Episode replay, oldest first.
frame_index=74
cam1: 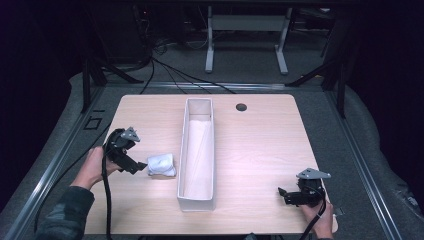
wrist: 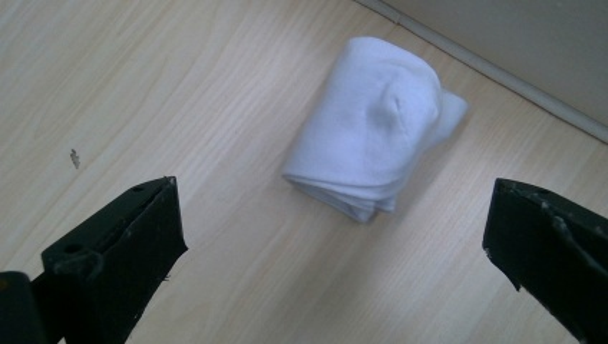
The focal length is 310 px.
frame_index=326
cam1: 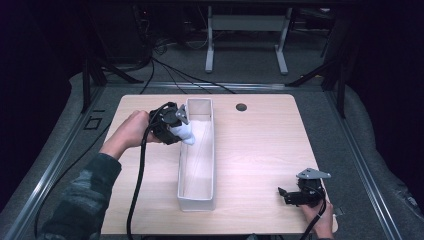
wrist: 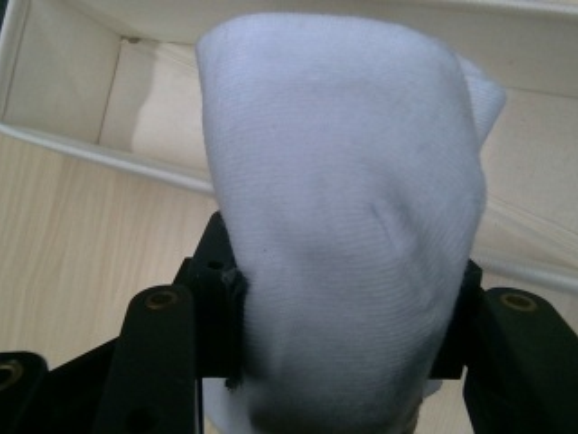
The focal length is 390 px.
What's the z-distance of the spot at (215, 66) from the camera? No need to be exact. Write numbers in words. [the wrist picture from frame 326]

Three inches

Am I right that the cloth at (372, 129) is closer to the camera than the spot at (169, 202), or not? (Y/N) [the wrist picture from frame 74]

N

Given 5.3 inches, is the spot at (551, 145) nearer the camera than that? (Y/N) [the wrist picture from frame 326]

N

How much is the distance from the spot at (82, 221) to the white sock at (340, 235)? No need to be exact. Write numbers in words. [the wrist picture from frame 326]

Thirteen inches

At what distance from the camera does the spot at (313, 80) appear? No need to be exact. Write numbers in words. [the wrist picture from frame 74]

Eight inches

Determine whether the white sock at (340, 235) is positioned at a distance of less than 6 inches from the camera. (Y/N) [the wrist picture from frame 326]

Y

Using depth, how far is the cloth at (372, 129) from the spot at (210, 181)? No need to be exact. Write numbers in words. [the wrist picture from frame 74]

Four inches

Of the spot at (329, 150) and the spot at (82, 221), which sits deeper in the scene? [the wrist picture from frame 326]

The spot at (82, 221)

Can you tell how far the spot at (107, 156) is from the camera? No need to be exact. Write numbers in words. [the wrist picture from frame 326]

Eight inches

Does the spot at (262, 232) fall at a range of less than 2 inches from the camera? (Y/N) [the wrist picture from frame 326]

N

